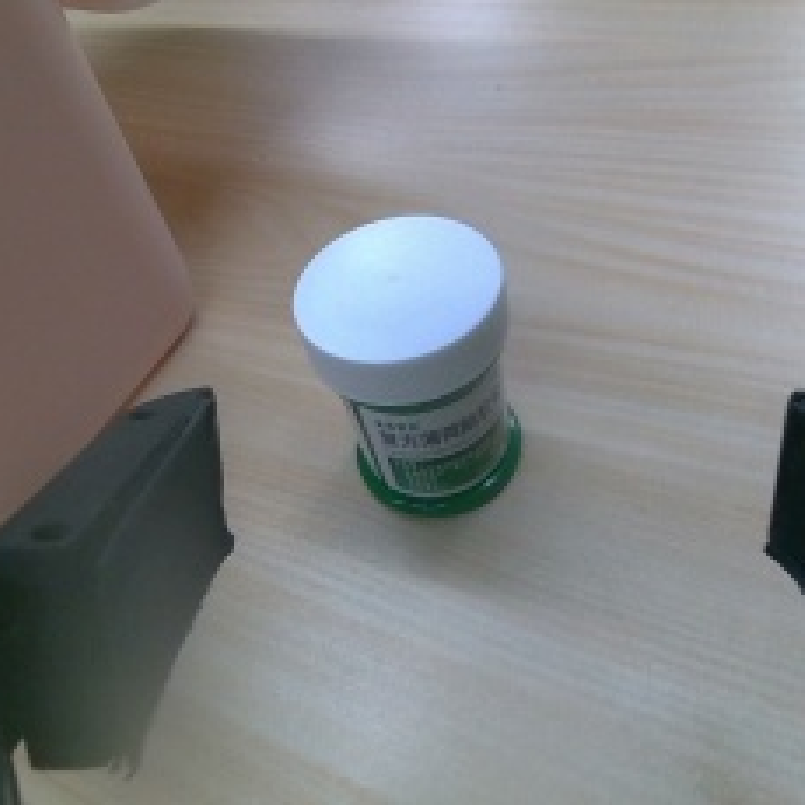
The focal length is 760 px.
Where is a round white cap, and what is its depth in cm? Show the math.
Pixel: (400, 288)
Opposite edges: (295, 311), (505, 311)
Apparent size = 505 - 295 = 210 px
True size ≈ 3.8 cm
Distance = focal length × true size / apparent size = 760 × 3.8 / 210 = 13.8 cm
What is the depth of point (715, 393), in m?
0.178
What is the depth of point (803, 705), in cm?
13.2
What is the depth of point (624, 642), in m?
0.145
